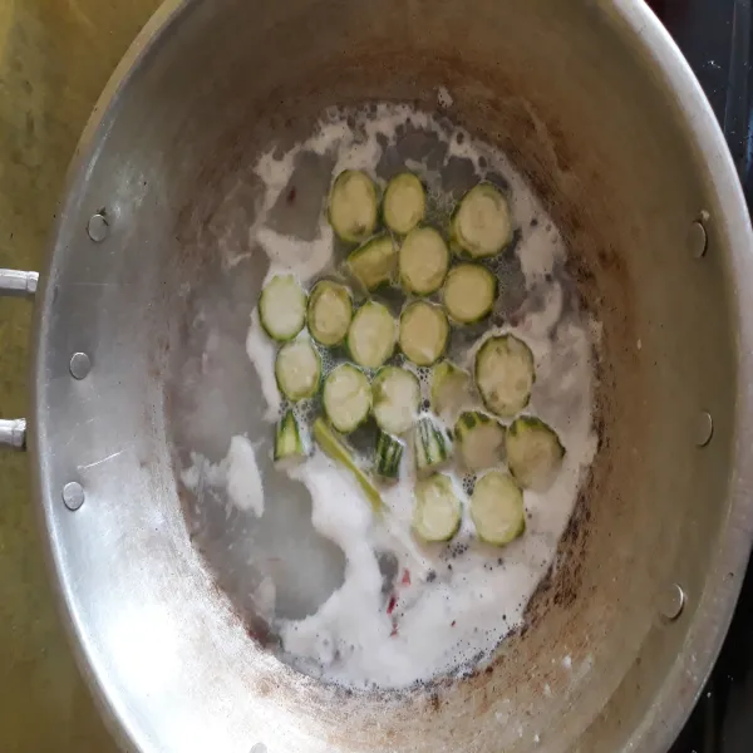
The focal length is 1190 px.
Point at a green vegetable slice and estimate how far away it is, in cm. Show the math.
Pixel: (345, 459)
Edges: (314, 422), (380, 508)
Apparent size = sqrt((380 - 314)^2 + (508 - 422)^2) = 108 px
Real size: about 5.7 cm
Distance from the camera = focal length * real size / apparent size = 1190 * 5.7 / 108 = 62.8 cm
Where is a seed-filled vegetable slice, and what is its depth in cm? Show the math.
Pixel: (505, 374)
Edges: (502, 335), (507, 417)
Apparent size = sqrt((507 - 502)^2 + (417 - 335)^2) = 82 px
Real size: about 4.1 cm
Distance from the camera = focal length * real size / apparent size = 1190 * 4.1 / 82 = 59.5 cm
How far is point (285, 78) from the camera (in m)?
0.603
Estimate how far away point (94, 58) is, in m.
0.639
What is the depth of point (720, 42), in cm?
53.6
